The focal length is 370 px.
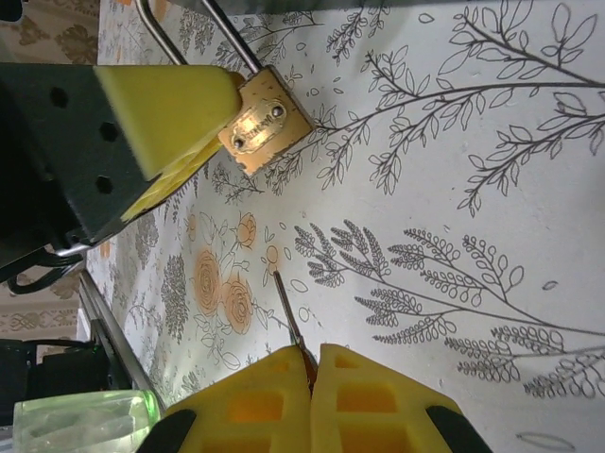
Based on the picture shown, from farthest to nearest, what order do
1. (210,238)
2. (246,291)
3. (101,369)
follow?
(101,369) → (210,238) → (246,291)

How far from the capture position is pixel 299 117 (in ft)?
0.401

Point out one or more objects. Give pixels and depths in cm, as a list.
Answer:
- brass padlock (265, 131): 12.4 cm
- thin dark key (288, 316): 15.2 cm

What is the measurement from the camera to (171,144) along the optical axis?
11.3 cm

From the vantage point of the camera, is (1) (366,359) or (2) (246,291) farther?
(2) (246,291)

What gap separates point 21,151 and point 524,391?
161mm

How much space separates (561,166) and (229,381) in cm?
8.2

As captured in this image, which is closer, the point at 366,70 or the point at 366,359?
the point at 366,359

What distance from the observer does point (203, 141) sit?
0.121 metres

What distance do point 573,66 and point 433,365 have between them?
0.254ft

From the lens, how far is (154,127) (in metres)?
0.111

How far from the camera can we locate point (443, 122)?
0.323 feet

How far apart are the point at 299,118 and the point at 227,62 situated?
0.357 ft

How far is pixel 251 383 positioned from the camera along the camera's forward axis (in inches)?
2.87

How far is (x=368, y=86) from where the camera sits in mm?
120

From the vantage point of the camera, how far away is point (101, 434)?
255 mm

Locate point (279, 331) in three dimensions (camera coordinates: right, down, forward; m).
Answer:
(-0.011, 0.045, 0.158)

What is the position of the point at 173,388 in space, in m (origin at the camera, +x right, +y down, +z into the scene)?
(-0.095, 0.117, 0.263)
